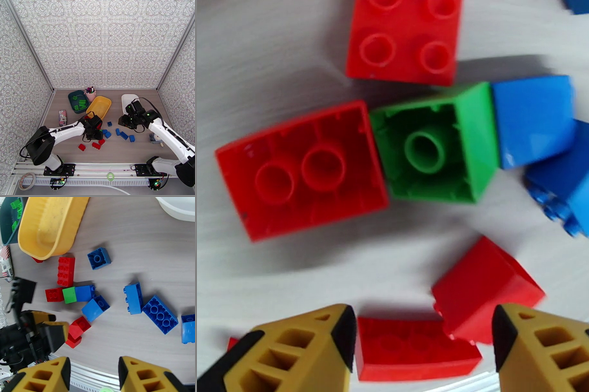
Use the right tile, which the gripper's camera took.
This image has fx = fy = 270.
I'm aiming for the blue brick at pixel [532, 119]: left or right from here?
Right.
how far do my fingers have to go to hit the red brick at pixel [300, 171], each way
In centimeters, please.
Left: 3.6 centimetres, then up: 5.6 centimetres, then forward: 0.9 centimetres.
How far is it, along the gripper's heading, from the fingertips to the blue brick at pixel [532, 119], in centimeters?
3.3 centimetres.
